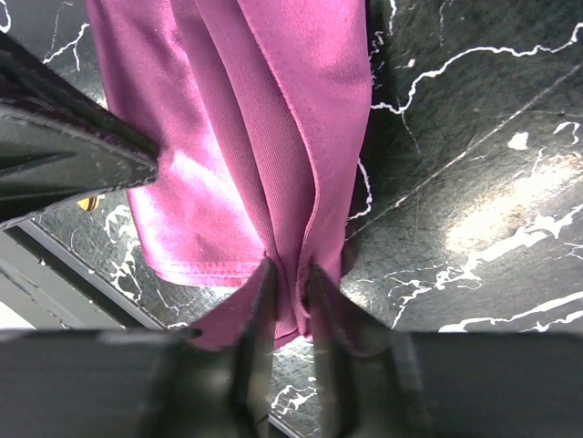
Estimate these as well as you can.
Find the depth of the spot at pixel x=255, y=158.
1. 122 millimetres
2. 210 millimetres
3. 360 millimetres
1.
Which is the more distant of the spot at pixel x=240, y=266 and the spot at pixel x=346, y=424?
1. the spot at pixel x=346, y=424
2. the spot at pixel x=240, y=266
2.
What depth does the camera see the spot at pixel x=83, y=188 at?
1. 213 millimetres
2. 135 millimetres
2.
